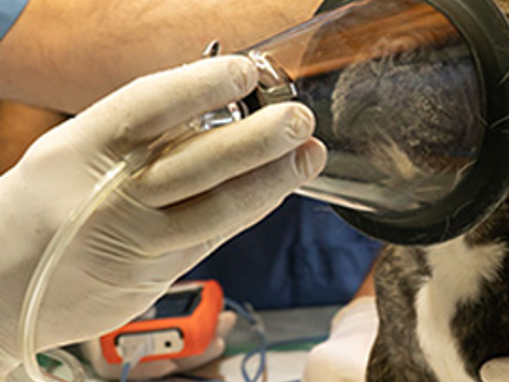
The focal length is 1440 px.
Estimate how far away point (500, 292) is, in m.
0.79
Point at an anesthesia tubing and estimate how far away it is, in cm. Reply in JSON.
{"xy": [70, 236], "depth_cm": 64.5}
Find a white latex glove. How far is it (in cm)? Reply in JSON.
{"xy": [340, 379], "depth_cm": 95.9}
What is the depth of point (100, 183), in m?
0.65
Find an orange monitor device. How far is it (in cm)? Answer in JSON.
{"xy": [170, 324], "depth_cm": 102.5}
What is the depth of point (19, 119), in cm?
122.9
